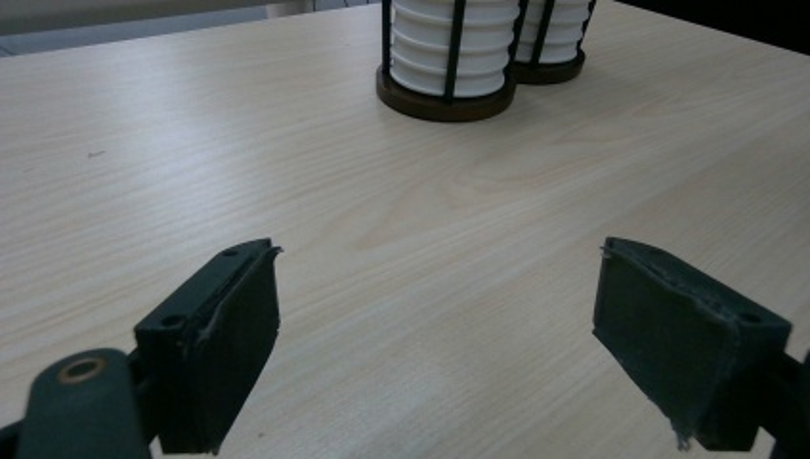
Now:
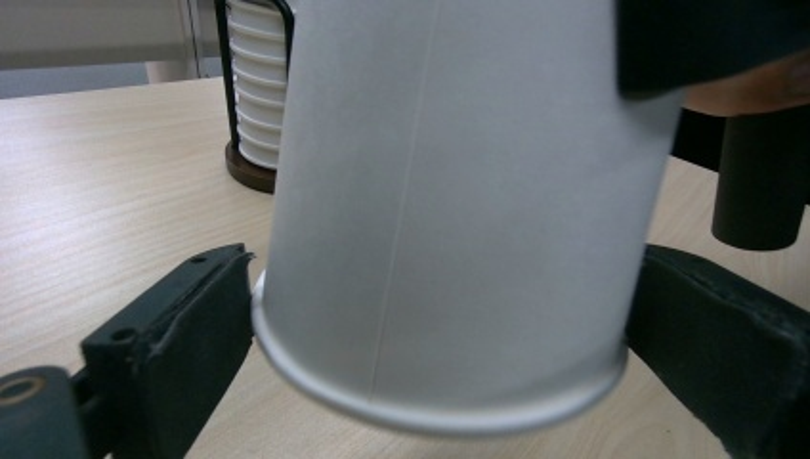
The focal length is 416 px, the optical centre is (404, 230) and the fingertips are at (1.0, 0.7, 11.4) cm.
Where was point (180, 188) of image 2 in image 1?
[326, 115]
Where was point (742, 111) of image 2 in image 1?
out of view
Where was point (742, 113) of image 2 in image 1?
out of view
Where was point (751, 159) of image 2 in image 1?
out of view
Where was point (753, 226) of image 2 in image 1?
out of view
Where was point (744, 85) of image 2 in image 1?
out of view
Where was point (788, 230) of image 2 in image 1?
out of view
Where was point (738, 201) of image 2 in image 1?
out of view
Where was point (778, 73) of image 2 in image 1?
out of view
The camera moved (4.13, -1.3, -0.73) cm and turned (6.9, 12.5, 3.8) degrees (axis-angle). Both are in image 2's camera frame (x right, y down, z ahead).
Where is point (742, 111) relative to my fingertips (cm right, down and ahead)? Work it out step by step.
Same point in image 1: out of view, so can't triangulate
Depth by eye: about 12.0 cm
Right of the camera = (x - centre x) * depth / focal length = (742 - 404) * 12.0 / 416 = 9.8 cm
Down from the camera = (y - centre y) * depth / focal length = (111 - 230) * 12.0 / 416 = -3.4 cm
From the fingertips = (right, down, depth) - fingertips = (9.8, -3.4, 12.0) - (1.0, 0.7, 11.4) = (8.8, -4.1, 0.6) cm
Would the fingertips close on that exact spot? no
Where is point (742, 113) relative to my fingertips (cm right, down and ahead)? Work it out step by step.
Same point in image 1: out of view, so can't triangulate
Depth by eye: about 12.2 cm
Right of the camera = (x - centre x) * depth / focal length = (742 - 404) * 12.2 / 416 = 9.9 cm
Down from the camera = (y - centre y) * depth / focal length = (113 - 230) * 12.2 / 416 = -3.4 cm
From the fingertips = (right, down, depth) - fingertips = (9.9, -3.4, 12.2) - (1.0, 0.7, 11.4) = (8.9, -4.1, 0.8) cm
Would the fingertips close on that exact spot? no
